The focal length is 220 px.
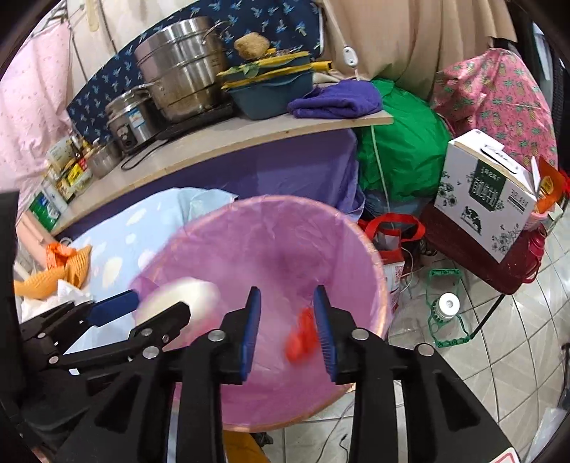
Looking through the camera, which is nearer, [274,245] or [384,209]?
[274,245]

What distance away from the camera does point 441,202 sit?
1.663 ft

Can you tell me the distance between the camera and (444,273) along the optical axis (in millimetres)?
424

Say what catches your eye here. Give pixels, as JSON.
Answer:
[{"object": "blurred red scrap", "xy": [301, 338]}, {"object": "clear bottle", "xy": [445, 306]}, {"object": "white carton", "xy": [488, 192]}]

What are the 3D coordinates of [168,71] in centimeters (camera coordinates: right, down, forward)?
(-32.5, -46.1, 40.7)

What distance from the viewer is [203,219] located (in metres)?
0.263

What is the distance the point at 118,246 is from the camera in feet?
1.048

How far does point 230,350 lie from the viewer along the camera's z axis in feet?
0.238

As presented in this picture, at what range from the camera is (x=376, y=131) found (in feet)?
1.609

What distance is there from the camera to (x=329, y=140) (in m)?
0.496

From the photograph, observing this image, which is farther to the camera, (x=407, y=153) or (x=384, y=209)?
(x=384, y=209)

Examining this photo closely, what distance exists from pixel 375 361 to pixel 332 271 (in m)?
0.218

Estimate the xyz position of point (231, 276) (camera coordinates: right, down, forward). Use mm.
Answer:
(-78, 53, 302)

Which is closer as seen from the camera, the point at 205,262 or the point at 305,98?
the point at 205,262

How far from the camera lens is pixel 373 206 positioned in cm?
64.9

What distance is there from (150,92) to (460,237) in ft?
3.254

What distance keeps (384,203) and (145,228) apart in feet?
2.071

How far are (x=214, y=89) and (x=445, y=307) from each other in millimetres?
833
